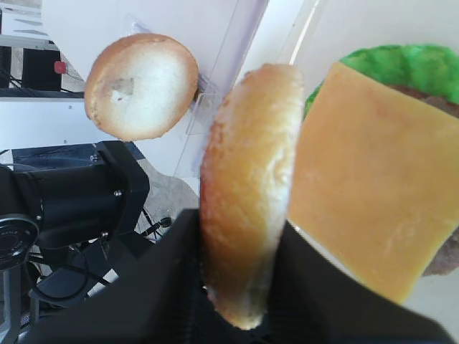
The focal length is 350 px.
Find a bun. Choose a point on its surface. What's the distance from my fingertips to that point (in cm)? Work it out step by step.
Where the fingertips would meet: at (230, 232), depth ≈ 12.2 cm
Bun: at (249, 158), depth ≈ 8.9 cm
Ahead = object depth − fingertip depth = 8.9 − 12.2 = -3.3 cm
Right of the fingertips ≈ 0.5 cm
Down from the fingertips ≈ -2.6 cm
Straight-line distance = √(ahead² + right² + down²) = √((-3.3)² + 0.5² + (-2.6)²) = 4.2 cm
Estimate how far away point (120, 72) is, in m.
0.26
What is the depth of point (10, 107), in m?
0.87
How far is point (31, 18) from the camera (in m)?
1.07
